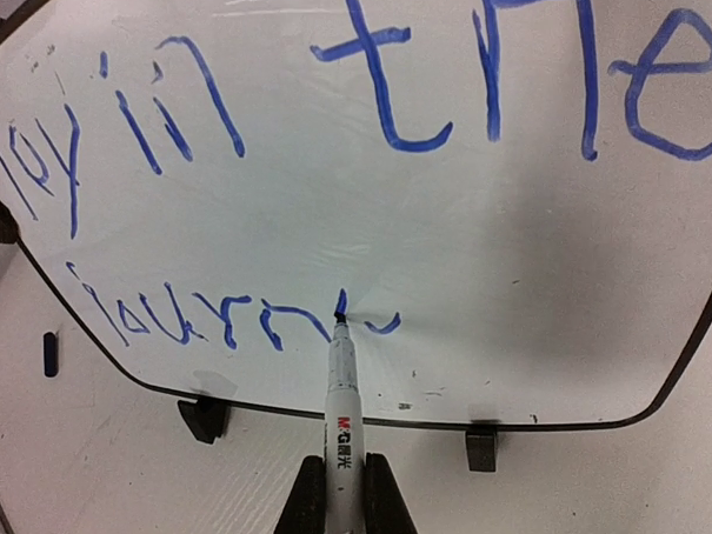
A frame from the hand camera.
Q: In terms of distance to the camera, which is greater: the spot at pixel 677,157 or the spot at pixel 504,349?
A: the spot at pixel 504,349
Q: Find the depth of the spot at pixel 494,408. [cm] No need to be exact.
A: about 16 centimetres
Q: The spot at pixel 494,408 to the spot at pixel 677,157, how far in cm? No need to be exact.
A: about 13 centimetres
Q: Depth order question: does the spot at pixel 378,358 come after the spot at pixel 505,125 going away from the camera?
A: yes
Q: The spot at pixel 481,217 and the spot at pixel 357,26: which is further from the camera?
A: the spot at pixel 481,217
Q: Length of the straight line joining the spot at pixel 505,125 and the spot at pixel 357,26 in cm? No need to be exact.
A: about 4 centimetres
